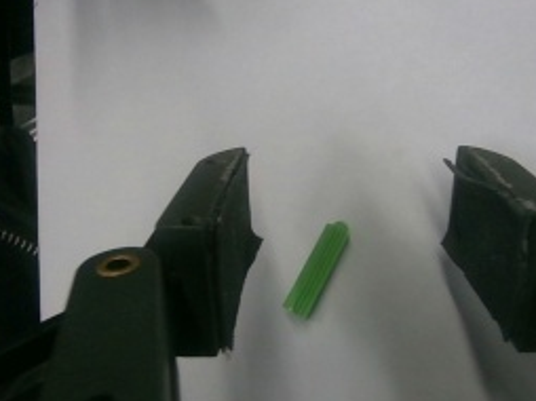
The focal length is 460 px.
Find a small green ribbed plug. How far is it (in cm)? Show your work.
Position in the image: (304, 294)
Endpoints: (294, 313), (343, 222)
Size in the image = sqrt((343 - 294)**2 + (313 - 222)**2) = 103 px
Real size ~ 2.5 cm
Depth = focal length * real size / size in the image = 460 * 2.5 / 103 = 11.2 cm
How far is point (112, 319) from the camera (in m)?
0.06
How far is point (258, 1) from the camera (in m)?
0.17
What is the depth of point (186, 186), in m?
0.09
